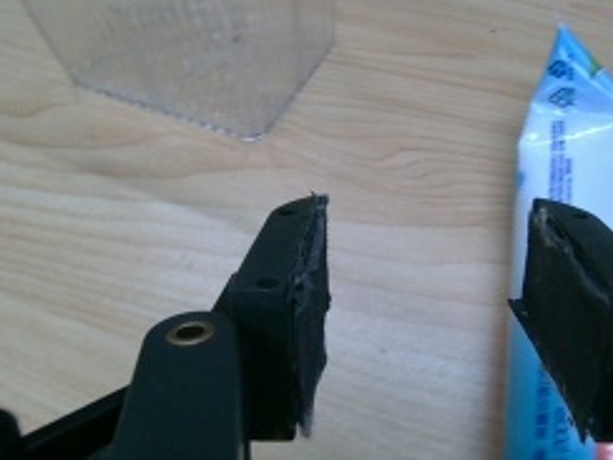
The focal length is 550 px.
Depth to the tube seen at column 591, row 159, please.

17.2cm

I'm trying to tell which is farther from the camera, pixel column 202, row 277 or pixel column 227, row 312.

Pixel column 202, row 277

Calculate the distance from the tube seen at column 591, row 159 to pixel column 202, row 277.

13.9cm

Find the depth of pixel column 33, row 182.

22.9cm

How far off is pixel column 581, row 96 from whoever took this picture?

18.3cm

Does pixel column 227, row 131 or pixel column 599, row 139 sit farther from the camera?

Pixel column 227, row 131

Please report the distance between the lens and pixel column 576, row 340.

7.8cm

